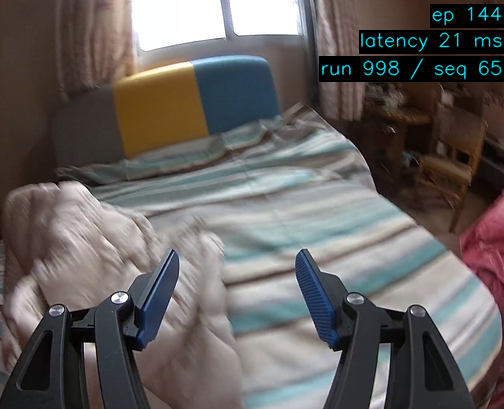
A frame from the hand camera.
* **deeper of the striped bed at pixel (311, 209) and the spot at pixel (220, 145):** The spot at pixel (220, 145)
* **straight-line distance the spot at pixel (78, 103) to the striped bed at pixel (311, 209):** 1010 mm
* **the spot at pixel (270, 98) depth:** 1004 mm
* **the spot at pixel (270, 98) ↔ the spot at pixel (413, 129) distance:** 1046 mm
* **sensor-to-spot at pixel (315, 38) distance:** 1046 mm
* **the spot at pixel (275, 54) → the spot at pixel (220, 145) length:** 726 mm
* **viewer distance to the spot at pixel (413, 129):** 1234 mm
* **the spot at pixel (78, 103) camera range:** 723 mm
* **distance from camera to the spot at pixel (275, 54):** 1138 mm
